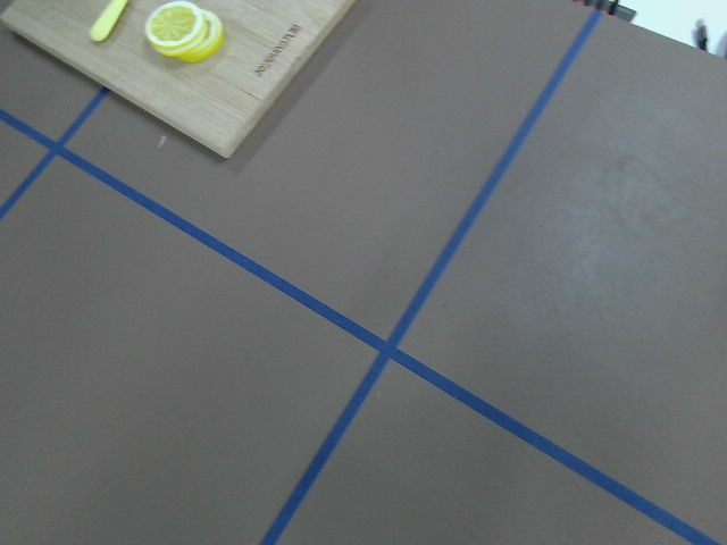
Let me know the depth of the spot at 401,399. (Unit: inches) Reply in plain English. -> The depth is 16.6in.
How far is the spot at 172,111 from where the picture was taken? (Unit: inches) Reply in plain English. -> Looks like 20.3in.
Need depth of the spot at 444,417 from the camera. (Unit: inches) Reply in plain English. -> It's 16.3in away.
Depth-wise, how much farther is the spot at 297,40 than the spot at 111,385? (Unit: inches) Reply in plain English. -> 3.2in more distance.
Depth estimate for the spot at 510,86, please. (Unit: inches) Reply in plain English. -> The camera is 19.9in from the spot at 510,86.
From the camera, how far is the spot at 521,525? (Unit: inches) Reply in plain English. -> It's roughly 15.1in from the lens.
How far do you reckon the spot at 444,417 is from the spot at 111,385? (Unit: inches) Reply in plain English. -> Roughly 11.0in.
